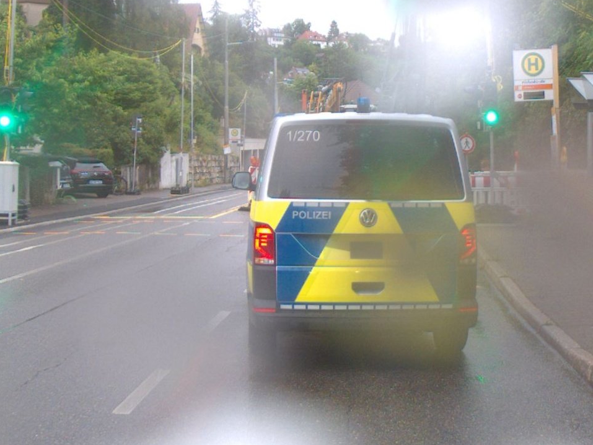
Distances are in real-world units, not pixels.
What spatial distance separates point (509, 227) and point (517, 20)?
49.9 feet

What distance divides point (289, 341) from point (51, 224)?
17.2 metres

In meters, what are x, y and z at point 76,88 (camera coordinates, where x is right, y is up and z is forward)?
(-6.16, 3.58, 28.21)

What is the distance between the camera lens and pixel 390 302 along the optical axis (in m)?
7.58

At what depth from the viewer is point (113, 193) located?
120ft

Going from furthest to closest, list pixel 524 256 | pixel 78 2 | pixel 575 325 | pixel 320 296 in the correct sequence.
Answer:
pixel 78 2, pixel 524 256, pixel 575 325, pixel 320 296

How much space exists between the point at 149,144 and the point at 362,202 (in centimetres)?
3663

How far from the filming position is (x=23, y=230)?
72.1 feet

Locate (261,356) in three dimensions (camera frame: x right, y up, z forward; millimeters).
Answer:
(-260, -960, 7661)

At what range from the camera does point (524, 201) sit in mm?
23285

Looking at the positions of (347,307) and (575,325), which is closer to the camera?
(347,307)

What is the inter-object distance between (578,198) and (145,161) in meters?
26.0

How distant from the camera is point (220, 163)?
6326 centimetres

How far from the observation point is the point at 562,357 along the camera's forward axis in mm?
8203

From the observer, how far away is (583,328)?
898 cm

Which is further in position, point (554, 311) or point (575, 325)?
point (554, 311)

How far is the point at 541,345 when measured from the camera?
874 centimetres

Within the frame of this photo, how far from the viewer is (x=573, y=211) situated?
70.8 feet

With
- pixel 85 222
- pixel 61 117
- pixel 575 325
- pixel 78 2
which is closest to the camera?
pixel 575 325

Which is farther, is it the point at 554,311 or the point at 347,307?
the point at 554,311

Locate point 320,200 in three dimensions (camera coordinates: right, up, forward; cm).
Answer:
(18, 16, 754)

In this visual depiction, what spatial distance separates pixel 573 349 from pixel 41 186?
24203mm

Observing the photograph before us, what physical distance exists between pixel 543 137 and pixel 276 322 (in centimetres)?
2750
